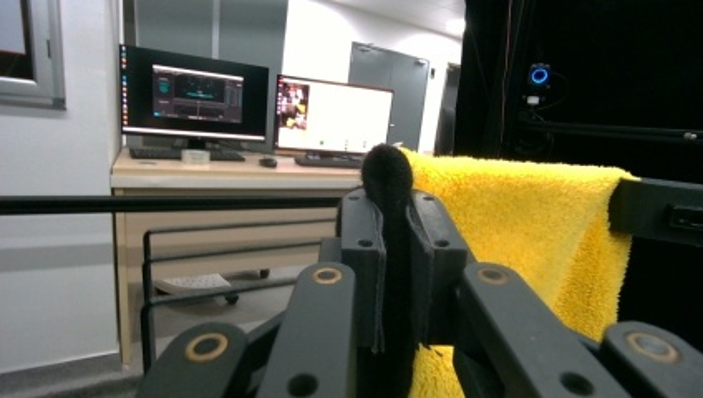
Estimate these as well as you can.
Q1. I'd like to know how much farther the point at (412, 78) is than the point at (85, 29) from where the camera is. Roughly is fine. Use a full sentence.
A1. From the camera, the point at (412, 78) is more distant than the point at (85, 29) by 4135 mm.

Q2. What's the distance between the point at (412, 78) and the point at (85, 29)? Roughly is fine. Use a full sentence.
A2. The vector from the point at (412, 78) to the point at (85, 29) has a length of 4612 mm.

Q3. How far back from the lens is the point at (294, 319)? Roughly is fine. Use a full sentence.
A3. Measured from the camera, the point at (294, 319) is 58 mm away.

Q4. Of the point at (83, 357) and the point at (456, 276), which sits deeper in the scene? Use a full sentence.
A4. Comparing the point at (456, 276) and the point at (83, 357), the more distant object is the point at (83, 357).

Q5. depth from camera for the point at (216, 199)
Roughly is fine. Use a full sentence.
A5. The camera sees the point at (216, 199) at a depth of 1014 mm.

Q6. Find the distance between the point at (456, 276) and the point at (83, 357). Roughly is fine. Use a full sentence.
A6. The distance separating the point at (456, 276) and the point at (83, 357) is roughly 1563 mm.

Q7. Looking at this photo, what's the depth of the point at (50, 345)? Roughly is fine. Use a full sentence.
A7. Along the camera's viewing axis, the point at (50, 345) is 1160 mm out.

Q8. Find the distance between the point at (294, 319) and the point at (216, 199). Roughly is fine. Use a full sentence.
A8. The vector from the point at (294, 319) to the point at (216, 199) has a length of 1026 mm.

